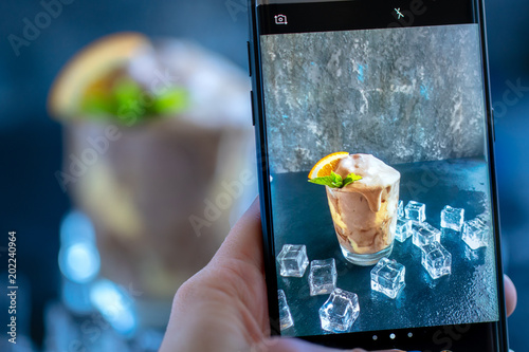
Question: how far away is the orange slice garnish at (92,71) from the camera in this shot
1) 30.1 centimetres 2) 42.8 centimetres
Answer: 1

